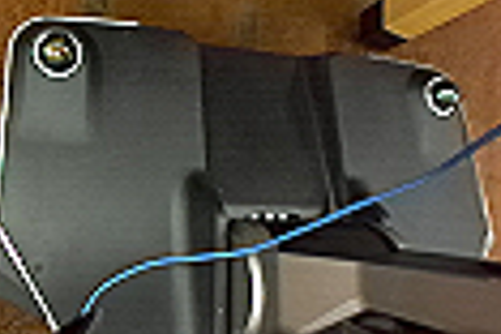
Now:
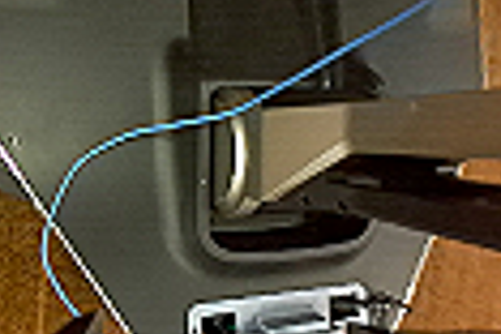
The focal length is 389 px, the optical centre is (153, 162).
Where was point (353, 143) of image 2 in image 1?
[367, 300]
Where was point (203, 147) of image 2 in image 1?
[220, 277]
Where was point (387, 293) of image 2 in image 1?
out of view
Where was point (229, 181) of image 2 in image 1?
[246, 318]
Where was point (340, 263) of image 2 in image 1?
out of view
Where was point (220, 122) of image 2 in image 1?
[237, 259]
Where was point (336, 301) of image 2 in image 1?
out of view
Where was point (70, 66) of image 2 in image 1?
[96, 195]
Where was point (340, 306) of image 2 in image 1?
out of view
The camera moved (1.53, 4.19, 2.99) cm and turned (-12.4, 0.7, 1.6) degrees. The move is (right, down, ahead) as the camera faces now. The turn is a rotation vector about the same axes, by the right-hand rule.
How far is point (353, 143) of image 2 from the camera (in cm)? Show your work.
Same point in image 1: (367, 300)
Lens distortion: small
With the camera's turn undone = (367, 300) rotated by (12.4, -0.7, -1.6) degrees = (353, 205)
Shift in y = 205 - 143 = 62 px
Pixels from centre = 205 - 162 = 43 px
Depth = (focal length · move down - pixels from centre · move ahead) / shift = (389 · 4.19 - 43 · 2.99) / 62 = (1629.91 - 128.57) / 62 = 1501.34 / 62 = 24.2 cm
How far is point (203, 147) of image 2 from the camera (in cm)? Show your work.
Same point in image 1: (220, 277)
Lens distortion: small
With the camera's turn undone = (220, 277) rotated by (12.4, -0.7, -1.6) degrees = (215, 188)
Shift in y = 188 - 147 = 41 px
Pixels from centre = 188 - 162 = 26 px
Depth = (focal length · move down - pixels from centre · move ahead) / shift = (389 · 4.19 - 26 · 2.99) / 41 = (1629.91 - 77.74) / 41 = 1552.17 / 41 = 37.9 cm
